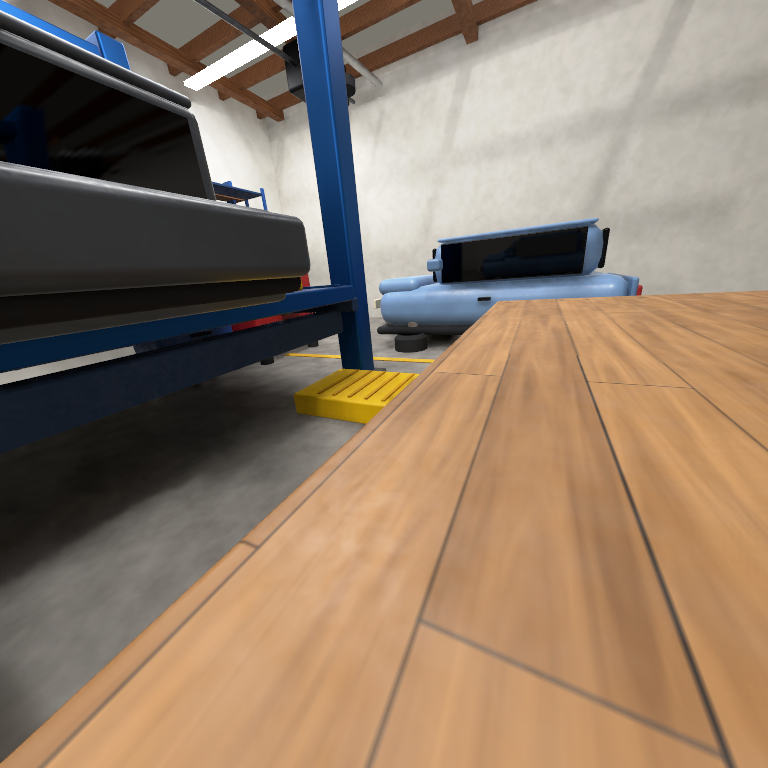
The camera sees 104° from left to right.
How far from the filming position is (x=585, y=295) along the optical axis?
125.44 inches

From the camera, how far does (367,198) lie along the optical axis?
6840 millimetres

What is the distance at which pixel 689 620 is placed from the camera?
0.536ft

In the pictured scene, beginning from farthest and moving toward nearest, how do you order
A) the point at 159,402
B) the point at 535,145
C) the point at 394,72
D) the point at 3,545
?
1. the point at 394,72
2. the point at 535,145
3. the point at 159,402
4. the point at 3,545

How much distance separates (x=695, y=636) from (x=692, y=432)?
10.18 inches

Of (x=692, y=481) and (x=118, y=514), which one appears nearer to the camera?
(x=692, y=481)

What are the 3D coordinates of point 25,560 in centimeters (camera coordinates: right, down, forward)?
(-152.7, 75.2, 127.7)

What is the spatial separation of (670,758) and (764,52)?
768.7cm

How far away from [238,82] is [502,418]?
869.9cm

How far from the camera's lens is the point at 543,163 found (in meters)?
5.298

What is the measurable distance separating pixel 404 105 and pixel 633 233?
192.86 inches

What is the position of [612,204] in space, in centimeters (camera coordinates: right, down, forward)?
(387.9, -304.7, 509.0)

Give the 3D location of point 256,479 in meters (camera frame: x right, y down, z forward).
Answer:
(-0.713, 0.534, 1.676)

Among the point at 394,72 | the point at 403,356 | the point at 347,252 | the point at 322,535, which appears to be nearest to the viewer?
the point at 322,535

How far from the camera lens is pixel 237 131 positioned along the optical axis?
6.643m

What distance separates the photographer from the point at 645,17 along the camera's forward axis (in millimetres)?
4275

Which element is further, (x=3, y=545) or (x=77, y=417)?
(x=3, y=545)

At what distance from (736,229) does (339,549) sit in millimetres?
7381

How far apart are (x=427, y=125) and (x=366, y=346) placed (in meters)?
5.543

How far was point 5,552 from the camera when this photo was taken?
4.358ft

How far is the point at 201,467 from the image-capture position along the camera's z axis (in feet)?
6.028

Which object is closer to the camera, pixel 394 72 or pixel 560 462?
pixel 560 462

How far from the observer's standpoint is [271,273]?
1425mm
